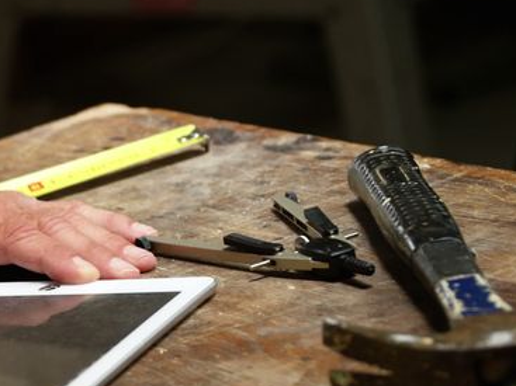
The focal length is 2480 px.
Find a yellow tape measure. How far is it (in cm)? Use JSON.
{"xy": [26, 185], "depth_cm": 142.2}
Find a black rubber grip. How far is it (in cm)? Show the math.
Position in the image: (411, 215)
Endpoints: (364, 153), (459, 315)
Size in the image = sqrt((459 - 364)^2 + (315 - 153)^2) = 188 px
Actual size: about 9.1 cm
Distance from the camera = focal length * actual size / size in the image = 2480 * 9.1 / 188 = 120.0 cm
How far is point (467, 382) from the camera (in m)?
1.035
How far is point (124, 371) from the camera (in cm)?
113.2
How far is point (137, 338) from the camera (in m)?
1.142
